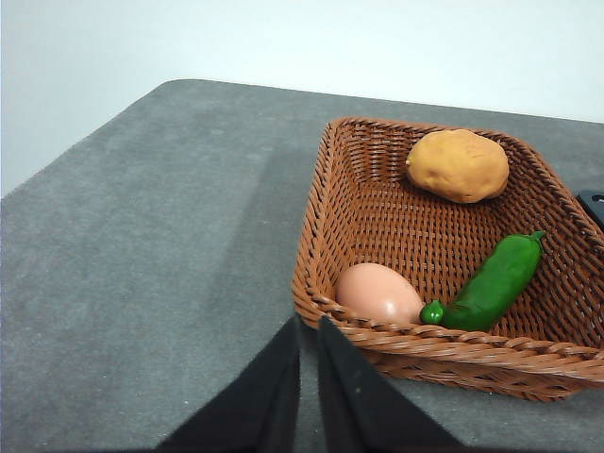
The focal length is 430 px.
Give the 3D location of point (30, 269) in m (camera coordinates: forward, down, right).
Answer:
(0.301, 0.030, -0.194)

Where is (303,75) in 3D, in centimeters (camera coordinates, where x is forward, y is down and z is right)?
(69.5, -24.6, -0.9)

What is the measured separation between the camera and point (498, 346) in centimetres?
19.8

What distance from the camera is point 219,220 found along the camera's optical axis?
1.221 ft

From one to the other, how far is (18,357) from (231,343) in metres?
0.117

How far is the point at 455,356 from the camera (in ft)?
0.640

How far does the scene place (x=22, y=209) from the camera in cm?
36.0

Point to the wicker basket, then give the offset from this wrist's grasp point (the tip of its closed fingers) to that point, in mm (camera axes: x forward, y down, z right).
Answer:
[326,203], offset (175, -46, 11)

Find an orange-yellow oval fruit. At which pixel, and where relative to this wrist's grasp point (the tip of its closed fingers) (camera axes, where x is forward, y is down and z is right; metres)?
(458, 165), offset (0.243, -0.082, 0.126)

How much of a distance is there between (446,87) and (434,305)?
57.4 centimetres

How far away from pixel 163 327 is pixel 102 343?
0.035 m

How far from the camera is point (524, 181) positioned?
37.8cm

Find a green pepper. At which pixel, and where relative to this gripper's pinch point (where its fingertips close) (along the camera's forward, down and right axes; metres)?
(491, 283), offset (0.145, 0.006, 0.112)

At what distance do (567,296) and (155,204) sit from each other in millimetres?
328

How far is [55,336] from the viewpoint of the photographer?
0.254 meters

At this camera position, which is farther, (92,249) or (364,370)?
(92,249)

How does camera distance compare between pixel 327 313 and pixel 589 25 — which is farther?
pixel 589 25

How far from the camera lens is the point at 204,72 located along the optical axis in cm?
70.4

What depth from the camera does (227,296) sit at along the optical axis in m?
0.294

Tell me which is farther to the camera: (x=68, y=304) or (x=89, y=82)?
(x=89, y=82)
